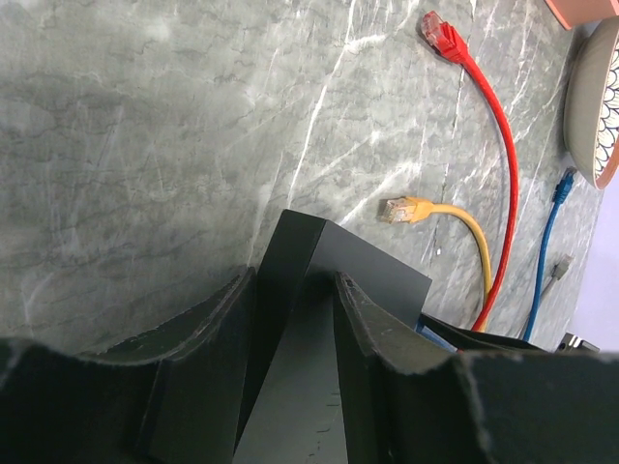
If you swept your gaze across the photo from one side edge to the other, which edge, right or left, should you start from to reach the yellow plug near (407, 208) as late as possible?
left

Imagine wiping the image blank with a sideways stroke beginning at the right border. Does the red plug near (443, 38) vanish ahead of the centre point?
yes

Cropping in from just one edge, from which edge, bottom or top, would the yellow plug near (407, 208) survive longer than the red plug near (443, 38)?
top

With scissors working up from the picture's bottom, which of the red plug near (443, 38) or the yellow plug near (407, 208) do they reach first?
the yellow plug

